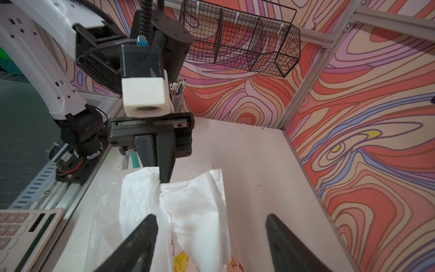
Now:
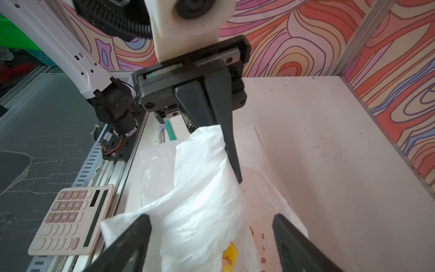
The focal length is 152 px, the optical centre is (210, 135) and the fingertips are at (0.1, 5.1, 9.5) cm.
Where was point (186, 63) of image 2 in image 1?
[148, 121]
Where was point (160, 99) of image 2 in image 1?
[123, 140]
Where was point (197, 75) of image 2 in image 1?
[152, 131]
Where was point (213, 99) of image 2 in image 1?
[158, 149]
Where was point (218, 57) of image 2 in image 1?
[171, 122]
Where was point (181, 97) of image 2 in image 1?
[137, 144]
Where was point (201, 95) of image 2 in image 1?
[151, 145]
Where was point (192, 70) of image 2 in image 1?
[150, 127]
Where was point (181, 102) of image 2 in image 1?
[137, 147]
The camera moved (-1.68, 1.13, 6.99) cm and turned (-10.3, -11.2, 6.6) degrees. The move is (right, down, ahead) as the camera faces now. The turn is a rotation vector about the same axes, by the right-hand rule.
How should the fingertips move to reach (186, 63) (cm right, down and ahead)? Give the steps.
Same point in image 1: (148, 121)
Lens distortion: small, but non-square pixels can throw off triangulation
Depth by eye ≈ 12.1 cm
Right of the camera ≈ -1.9 cm
Down from the camera ≈ -5.4 cm
Offset = (right, down, depth) - fingertips = (-1.9, -5.4, 12.1) - (0.1, 5.1, 9.5) = (-2.0, -10.5, 2.6) cm
Between the fingers? no
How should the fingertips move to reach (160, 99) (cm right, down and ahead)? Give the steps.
Same point in image 1: (123, 140)
Lens distortion: small, but non-square pixels can throw off triangulation
Depth by eye ≈ 12.3 cm
Right of the camera ≈ -4.0 cm
Down from the camera ≈ -2.7 cm
Offset = (right, down, depth) - fingertips = (-4.0, -2.7, 12.3) - (0.1, 5.1, 9.5) = (-4.1, -7.8, 2.8) cm
Between the fingers? no
